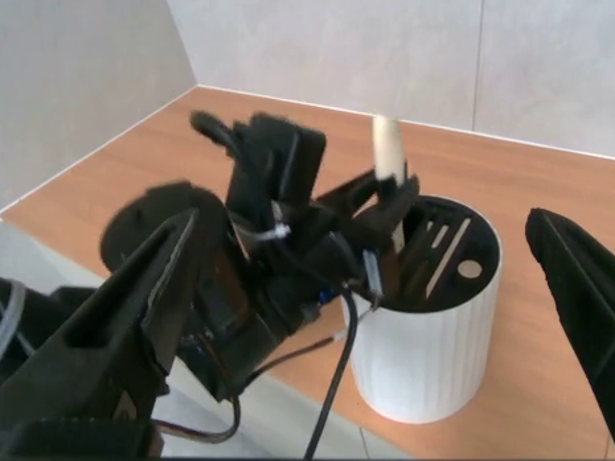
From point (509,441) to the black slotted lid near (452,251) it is 220 millimeters.
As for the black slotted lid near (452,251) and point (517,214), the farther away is point (517,214).
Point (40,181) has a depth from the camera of 969 millimeters.
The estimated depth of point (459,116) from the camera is 813 millimeters.
